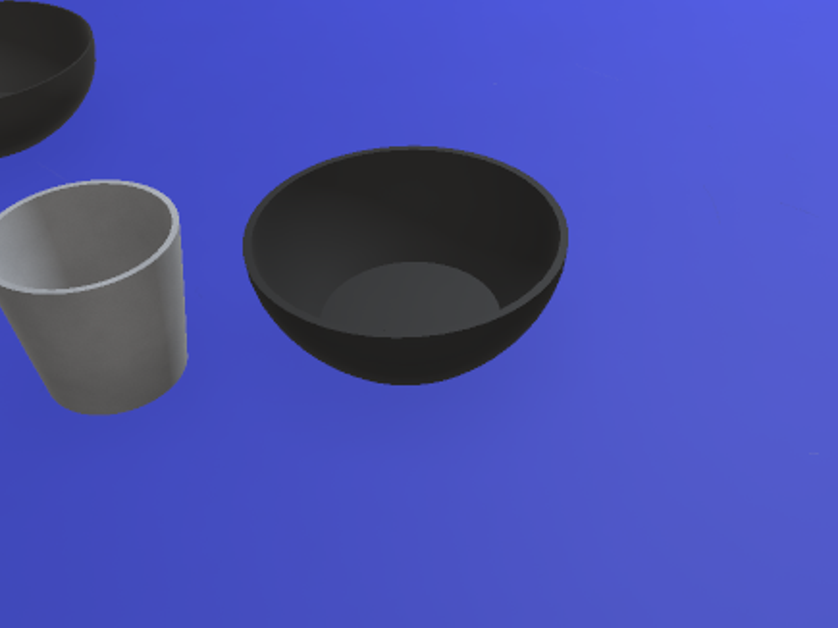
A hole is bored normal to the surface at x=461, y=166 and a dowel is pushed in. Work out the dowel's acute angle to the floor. 8 deg
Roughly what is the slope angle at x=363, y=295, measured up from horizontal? 0 deg
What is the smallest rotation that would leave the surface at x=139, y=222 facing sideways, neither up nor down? 6 deg
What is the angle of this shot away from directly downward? 50 deg
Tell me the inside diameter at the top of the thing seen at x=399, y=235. 145 millimetres
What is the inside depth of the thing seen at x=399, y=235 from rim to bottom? 54 millimetres
